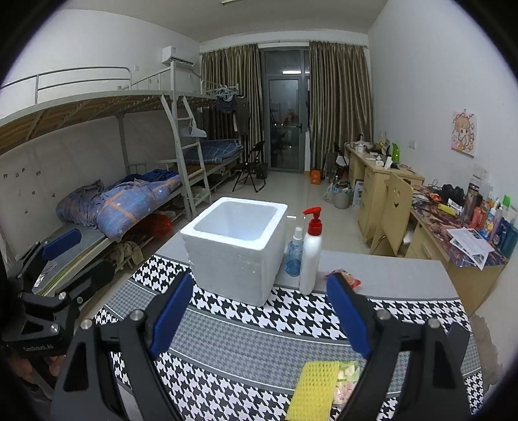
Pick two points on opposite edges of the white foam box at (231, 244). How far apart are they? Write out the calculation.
Actual size ~ 23.5 cm
Endpoints: (225, 297), (238, 198)
Apparent size = sqrt((238 - 225)**2 + (297 - 198)**2) = 100 px
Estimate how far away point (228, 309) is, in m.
0.389
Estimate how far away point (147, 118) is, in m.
2.338
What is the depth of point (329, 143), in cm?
331.1
